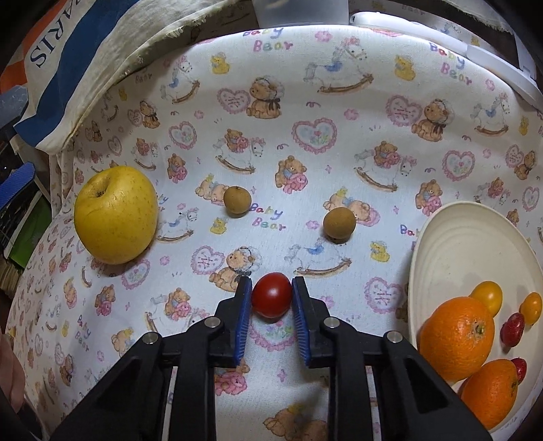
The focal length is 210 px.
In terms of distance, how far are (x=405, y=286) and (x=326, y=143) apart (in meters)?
0.127

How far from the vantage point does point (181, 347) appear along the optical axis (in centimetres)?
6.6

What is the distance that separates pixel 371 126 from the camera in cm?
13.1

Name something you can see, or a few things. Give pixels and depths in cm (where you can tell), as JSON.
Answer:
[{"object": "cream plate", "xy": [451, 251]}, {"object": "red cherry tomato", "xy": [272, 294], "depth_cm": 11.3}]

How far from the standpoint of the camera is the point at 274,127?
0.160 meters

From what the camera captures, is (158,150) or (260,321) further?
(158,150)

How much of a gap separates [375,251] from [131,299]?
20.1 centimetres

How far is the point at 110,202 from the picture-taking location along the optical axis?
12.3cm

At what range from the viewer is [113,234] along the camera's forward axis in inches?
5.00

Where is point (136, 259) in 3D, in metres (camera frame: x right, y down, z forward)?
(-0.127, 0.029, 0.166)

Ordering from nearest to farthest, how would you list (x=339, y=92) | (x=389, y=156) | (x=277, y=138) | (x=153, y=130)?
(x=339, y=92) < (x=389, y=156) < (x=277, y=138) < (x=153, y=130)

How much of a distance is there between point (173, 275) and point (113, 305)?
7.1cm

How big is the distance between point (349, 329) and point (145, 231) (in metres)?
0.163

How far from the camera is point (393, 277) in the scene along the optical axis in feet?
0.418

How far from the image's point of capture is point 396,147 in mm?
136

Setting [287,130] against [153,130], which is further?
[153,130]

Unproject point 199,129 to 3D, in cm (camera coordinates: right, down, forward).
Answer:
(-7.0, -9.7, 17.8)

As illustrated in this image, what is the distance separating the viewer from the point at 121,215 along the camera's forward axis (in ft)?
0.422
